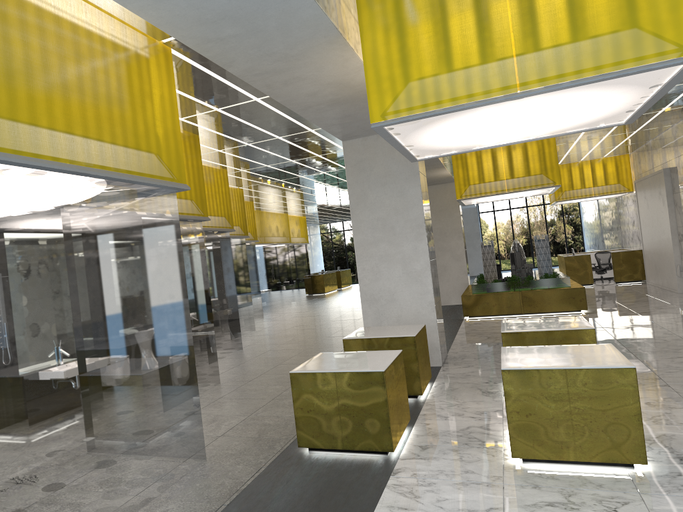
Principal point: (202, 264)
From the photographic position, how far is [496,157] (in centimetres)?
1893

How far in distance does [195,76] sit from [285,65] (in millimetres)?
2090

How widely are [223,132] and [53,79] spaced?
7.96 metres

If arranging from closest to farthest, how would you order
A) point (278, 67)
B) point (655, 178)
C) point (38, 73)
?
point (38, 73)
point (278, 67)
point (655, 178)

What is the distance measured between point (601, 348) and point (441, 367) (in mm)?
5440

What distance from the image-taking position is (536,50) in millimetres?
5872

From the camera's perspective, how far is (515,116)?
7020 mm

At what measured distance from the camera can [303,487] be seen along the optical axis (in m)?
6.74

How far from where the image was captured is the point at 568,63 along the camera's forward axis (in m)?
5.75

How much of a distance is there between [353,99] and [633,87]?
172 inches

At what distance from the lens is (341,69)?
8.27 metres

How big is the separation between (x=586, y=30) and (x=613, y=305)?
17.5 metres

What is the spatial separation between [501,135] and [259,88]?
3.56 m

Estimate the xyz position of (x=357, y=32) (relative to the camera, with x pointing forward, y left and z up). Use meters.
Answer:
(7.91, -2.16, 3.23)

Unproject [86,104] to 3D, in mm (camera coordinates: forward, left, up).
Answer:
(6331, 1293, 1784)

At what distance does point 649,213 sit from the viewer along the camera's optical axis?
915 inches

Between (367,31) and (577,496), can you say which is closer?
(577,496)

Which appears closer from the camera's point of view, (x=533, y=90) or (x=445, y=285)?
(x=533, y=90)

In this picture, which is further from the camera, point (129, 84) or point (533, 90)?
point (129, 84)

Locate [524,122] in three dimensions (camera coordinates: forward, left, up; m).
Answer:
(7.45, -4.21, 1.86)

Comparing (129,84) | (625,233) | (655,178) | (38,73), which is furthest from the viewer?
(625,233)

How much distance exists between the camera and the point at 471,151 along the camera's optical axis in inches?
361

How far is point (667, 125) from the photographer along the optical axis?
63.5 feet
